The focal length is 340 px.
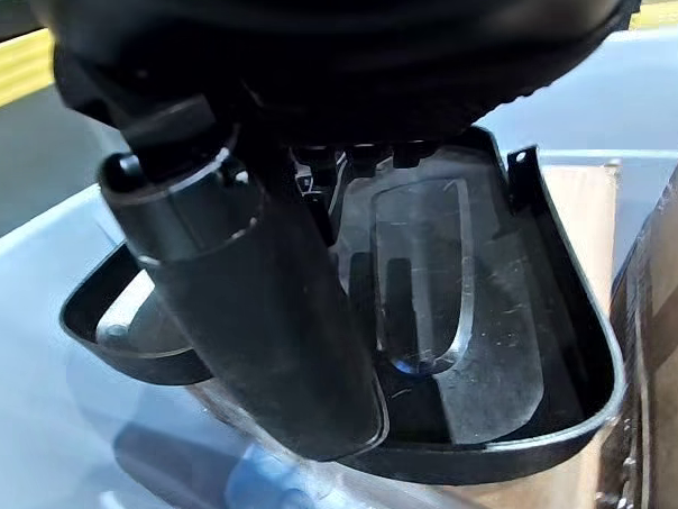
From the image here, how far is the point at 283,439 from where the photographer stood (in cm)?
8.8

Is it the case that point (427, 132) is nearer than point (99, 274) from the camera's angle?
Yes

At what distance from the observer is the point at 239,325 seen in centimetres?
6.5

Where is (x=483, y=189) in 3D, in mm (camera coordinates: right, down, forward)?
(93, -42, 221)

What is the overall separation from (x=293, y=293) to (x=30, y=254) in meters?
0.26

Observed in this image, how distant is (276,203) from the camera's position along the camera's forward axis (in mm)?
62

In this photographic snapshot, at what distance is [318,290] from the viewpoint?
7.1cm

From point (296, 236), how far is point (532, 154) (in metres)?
0.19

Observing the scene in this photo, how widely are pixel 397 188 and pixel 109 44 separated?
0.22 meters

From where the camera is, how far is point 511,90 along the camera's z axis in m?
0.06

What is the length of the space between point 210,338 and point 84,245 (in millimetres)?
252

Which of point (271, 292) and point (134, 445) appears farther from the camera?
point (134, 445)

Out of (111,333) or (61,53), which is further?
(111,333)

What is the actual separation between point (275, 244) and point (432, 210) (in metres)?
0.18

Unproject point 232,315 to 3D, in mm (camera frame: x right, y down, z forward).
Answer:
(-20, 11, 64)

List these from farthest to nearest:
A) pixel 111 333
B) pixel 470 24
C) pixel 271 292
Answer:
pixel 111 333 > pixel 271 292 > pixel 470 24

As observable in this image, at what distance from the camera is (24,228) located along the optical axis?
22.9 centimetres

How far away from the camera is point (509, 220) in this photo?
0.658ft

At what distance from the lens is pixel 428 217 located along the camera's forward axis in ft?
0.71

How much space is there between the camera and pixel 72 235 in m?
0.25

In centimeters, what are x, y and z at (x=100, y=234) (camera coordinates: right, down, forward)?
(-18.5, -1.6, 26.4)

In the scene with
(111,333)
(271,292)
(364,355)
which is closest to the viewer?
(271,292)
